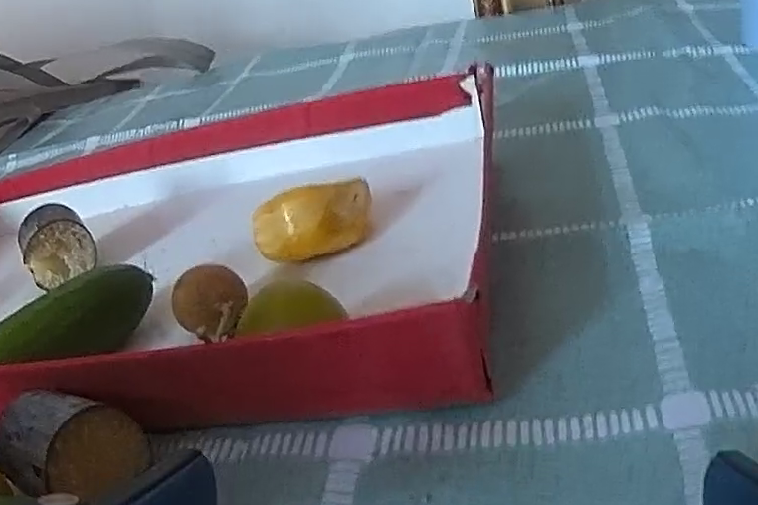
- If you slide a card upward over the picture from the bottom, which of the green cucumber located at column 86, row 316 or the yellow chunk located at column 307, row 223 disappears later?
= the yellow chunk
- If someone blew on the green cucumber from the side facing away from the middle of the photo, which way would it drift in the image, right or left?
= right
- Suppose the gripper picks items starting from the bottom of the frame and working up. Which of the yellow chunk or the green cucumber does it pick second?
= the yellow chunk
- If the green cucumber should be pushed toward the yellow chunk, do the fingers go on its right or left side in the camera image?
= left
